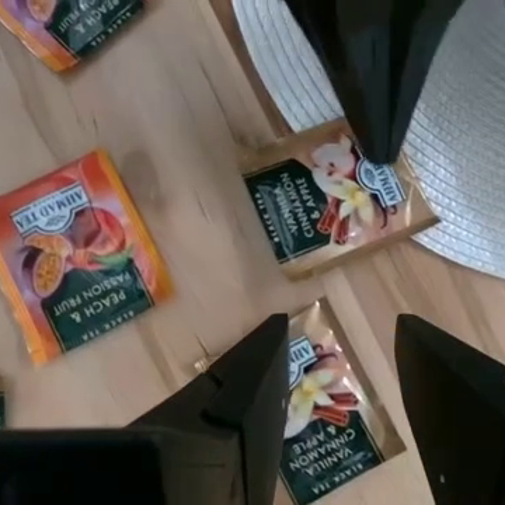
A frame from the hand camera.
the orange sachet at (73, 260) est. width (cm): 7
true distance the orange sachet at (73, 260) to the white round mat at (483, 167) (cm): 19
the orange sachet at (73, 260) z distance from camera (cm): 20
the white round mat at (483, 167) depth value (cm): 22
